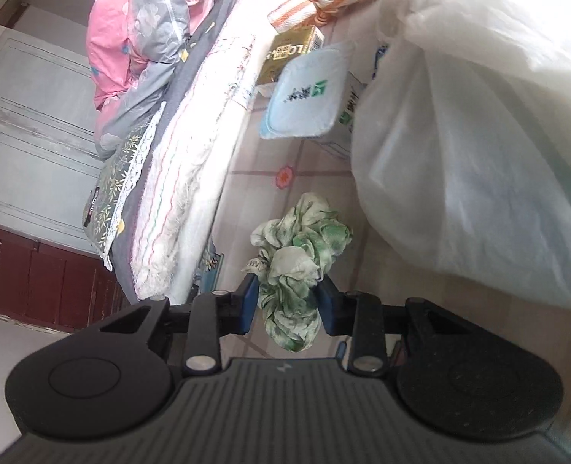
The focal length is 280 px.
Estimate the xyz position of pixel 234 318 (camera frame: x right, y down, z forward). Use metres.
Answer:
(-0.018, 0.030, 0.095)

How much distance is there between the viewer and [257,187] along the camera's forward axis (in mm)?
264

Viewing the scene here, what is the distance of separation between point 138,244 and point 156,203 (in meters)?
0.049

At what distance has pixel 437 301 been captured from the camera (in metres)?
0.131

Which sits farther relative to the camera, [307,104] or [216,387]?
[307,104]

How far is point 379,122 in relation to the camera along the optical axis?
99 mm

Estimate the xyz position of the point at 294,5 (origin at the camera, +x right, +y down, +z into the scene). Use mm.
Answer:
(9, -231, 223)

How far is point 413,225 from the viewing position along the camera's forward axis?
0.096m

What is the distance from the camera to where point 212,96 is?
0.279 metres

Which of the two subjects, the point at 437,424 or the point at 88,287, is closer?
the point at 437,424

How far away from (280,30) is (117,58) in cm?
103.2

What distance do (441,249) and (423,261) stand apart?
0.050 ft

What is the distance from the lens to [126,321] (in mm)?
71

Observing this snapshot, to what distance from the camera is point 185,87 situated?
1.306ft

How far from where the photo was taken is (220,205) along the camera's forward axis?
303 millimetres

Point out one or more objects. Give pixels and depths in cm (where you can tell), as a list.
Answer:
- green-and-white scrunchie (299, 263): 12.6 cm
- yellow box (292, 54)
- pale blue pouch (307, 96): 14.5 cm
- large white plastic bag (471, 153): 6.5 cm

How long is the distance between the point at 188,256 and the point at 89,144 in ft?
8.302

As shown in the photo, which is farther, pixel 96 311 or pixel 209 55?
pixel 96 311
